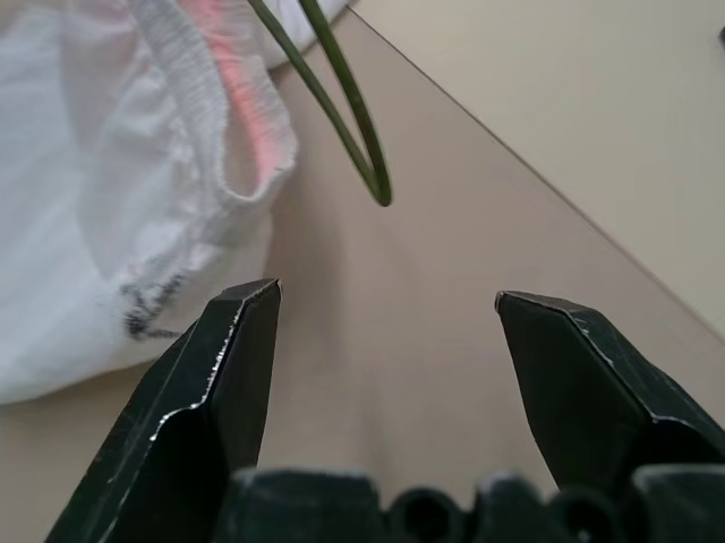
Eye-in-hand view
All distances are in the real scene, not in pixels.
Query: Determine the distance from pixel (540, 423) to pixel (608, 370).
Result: 2.2 cm
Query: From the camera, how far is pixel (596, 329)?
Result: 7.0 cm
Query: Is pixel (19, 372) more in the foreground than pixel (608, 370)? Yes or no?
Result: no
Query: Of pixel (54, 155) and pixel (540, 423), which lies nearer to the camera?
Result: pixel (540, 423)
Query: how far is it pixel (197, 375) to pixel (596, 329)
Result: 6.0 cm
